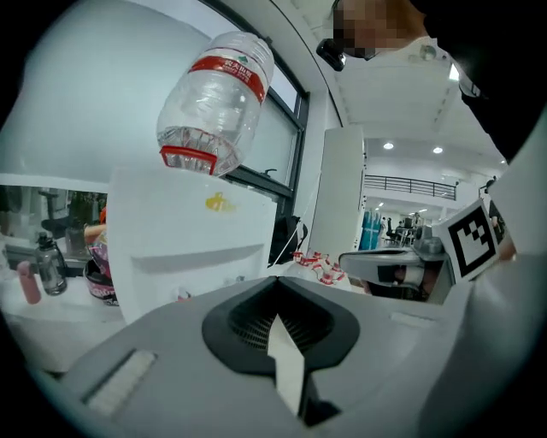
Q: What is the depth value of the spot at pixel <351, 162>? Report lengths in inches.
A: 42.4 inches.
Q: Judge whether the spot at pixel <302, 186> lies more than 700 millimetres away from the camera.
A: Yes.
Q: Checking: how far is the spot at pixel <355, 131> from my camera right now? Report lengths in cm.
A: 104.5 centimetres.
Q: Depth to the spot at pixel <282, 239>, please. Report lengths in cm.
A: 100.1 centimetres.
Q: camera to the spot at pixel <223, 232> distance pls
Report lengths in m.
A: 0.193 metres.
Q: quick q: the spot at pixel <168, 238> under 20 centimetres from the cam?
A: Yes.
